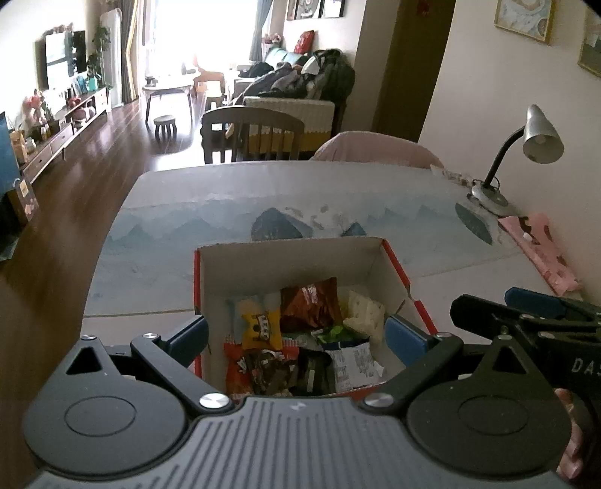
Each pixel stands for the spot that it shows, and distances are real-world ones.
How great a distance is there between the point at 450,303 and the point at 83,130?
13.507 feet

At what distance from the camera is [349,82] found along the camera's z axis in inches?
74.21

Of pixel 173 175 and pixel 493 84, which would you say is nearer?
pixel 173 175

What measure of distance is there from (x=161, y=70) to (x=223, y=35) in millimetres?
1150

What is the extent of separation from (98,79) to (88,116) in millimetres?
875

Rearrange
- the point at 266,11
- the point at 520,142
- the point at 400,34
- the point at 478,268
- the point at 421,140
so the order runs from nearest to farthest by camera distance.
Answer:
1. the point at 478,268
2. the point at 520,142
3. the point at 421,140
4. the point at 400,34
5. the point at 266,11

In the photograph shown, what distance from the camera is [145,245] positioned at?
0.48 metres

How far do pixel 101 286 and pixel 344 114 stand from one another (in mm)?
2205

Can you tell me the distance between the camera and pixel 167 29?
310.5 cm

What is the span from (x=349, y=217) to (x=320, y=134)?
170.1 centimetres

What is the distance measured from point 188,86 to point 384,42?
229.2 centimetres

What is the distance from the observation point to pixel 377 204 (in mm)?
682

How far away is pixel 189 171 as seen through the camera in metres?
0.69

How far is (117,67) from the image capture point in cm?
298.0

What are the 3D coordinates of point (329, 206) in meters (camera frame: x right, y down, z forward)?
(0.075, -0.104, 0.645)

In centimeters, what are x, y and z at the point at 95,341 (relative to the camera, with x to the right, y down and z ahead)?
(-7.2, 3.2, 7.7)

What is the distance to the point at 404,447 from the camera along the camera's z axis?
0.141 ft

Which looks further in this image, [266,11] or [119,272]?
[266,11]

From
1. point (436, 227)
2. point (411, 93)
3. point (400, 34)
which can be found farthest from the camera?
point (411, 93)

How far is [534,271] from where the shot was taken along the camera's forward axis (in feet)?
1.89

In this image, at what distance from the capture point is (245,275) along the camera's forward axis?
399mm

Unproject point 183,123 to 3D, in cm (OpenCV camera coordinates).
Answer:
(-135.7, -152.2, 292.3)

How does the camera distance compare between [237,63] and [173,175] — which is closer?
[173,175]
